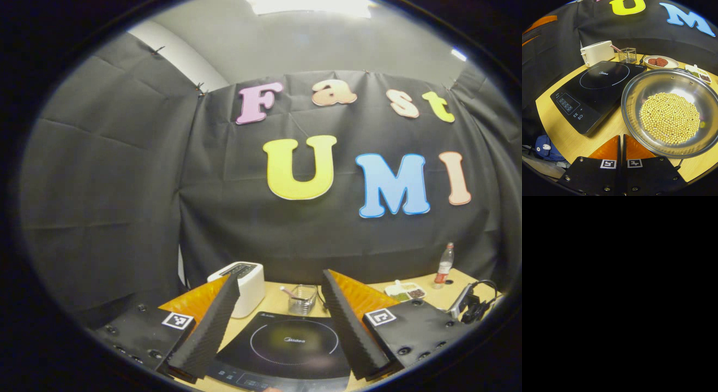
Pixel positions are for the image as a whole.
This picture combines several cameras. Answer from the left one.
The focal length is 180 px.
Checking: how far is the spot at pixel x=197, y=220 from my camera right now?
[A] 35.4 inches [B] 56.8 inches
A
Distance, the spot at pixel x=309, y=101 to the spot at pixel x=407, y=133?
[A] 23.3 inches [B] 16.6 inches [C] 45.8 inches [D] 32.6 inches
A
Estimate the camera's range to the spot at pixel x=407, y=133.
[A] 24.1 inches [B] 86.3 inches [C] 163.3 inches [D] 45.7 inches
A
